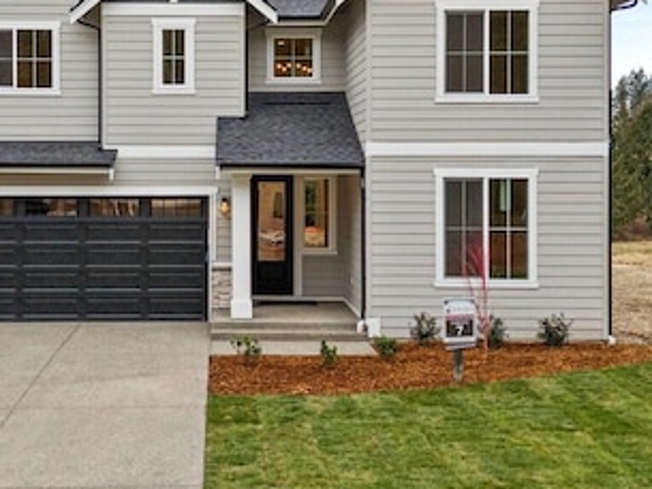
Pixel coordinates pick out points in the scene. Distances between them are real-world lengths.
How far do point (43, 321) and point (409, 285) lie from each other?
6.38 metres

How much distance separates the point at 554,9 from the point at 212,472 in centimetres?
937

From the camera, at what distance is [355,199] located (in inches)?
534

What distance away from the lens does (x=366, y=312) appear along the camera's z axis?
12.6 m

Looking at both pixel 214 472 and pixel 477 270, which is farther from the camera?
pixel 477 270

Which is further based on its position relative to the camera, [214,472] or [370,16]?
[370,16]

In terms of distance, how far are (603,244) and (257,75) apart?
6.68 metres

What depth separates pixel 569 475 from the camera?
7.04 metres

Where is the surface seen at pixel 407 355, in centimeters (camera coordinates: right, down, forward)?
(114, 159, 1150)

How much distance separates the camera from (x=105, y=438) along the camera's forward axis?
295 inches

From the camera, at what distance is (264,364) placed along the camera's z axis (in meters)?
10.6

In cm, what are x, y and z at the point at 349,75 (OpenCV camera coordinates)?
(42, -316, 1403)

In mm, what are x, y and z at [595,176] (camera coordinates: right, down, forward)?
(4253, -1142, 12803)

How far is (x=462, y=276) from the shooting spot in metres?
12.7

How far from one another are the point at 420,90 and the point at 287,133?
7.78 ft

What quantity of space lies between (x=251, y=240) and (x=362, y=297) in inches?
91.7

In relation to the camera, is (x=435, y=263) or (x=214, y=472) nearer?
(x=214, y=472)

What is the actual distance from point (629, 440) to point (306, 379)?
370 cm

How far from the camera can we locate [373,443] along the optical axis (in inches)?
300

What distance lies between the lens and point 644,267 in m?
26.8

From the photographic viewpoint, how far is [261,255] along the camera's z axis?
14.8 m
